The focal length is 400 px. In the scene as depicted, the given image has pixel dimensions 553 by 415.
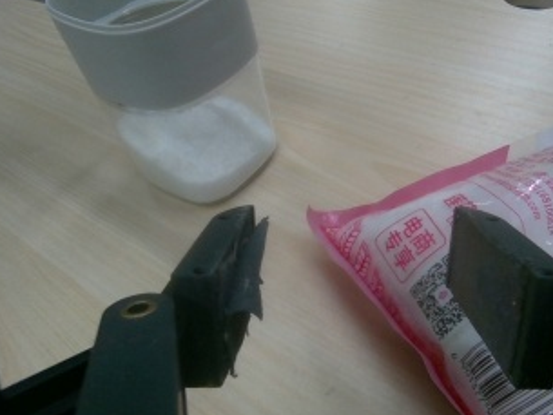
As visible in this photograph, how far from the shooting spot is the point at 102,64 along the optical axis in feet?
0.57

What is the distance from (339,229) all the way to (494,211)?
68 millimetres

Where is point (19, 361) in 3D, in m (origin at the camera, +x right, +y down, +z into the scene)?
(-0.116, 0.070, 0.190)

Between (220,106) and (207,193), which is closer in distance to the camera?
(220,106)

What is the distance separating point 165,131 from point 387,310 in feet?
0.43

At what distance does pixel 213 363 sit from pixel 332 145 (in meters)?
0.20

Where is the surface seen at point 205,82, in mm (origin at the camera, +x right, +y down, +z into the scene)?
(-31, -55, 177)

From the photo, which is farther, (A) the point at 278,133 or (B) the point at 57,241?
(A) the point at 278,133

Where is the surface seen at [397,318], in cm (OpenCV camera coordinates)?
(4.6, 4.2, 14.6)

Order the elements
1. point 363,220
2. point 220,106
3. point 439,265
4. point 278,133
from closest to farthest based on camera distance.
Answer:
point 439,265 < point 363,220 < point 220,106 < point 278,133

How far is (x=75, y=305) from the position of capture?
0.20m

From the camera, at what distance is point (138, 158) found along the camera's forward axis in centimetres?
22.9

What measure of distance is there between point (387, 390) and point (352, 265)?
5.2 centimetres

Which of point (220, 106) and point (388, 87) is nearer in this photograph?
point (220, 106)

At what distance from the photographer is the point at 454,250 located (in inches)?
3.60

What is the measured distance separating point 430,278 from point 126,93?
0.15 m

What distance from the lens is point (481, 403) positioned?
11.4 centimetres

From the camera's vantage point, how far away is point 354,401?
0.15 metres

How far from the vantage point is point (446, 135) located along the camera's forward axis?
0.24 metres

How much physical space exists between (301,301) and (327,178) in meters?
0.08

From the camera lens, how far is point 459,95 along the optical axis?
0.865 ft

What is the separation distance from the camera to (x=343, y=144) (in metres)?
0.25

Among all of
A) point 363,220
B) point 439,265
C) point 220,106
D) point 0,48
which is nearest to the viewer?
point 439,265
